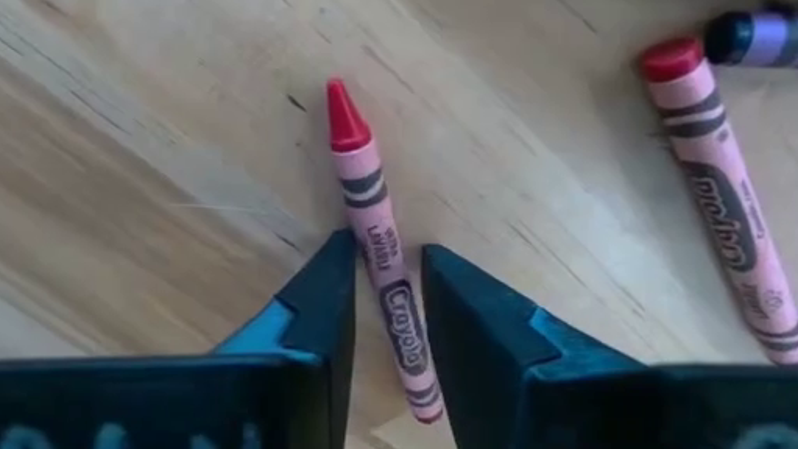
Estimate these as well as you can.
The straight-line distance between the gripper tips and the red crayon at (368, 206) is 1.9 centimetres.
